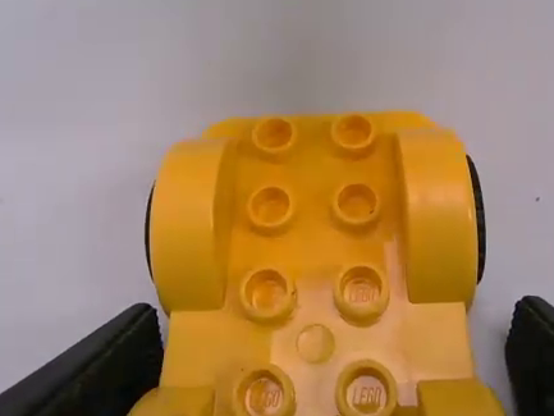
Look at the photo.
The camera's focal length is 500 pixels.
Prompt: How far off is the car from the hand's fingertips? [millimetres]
Response: 21 mm

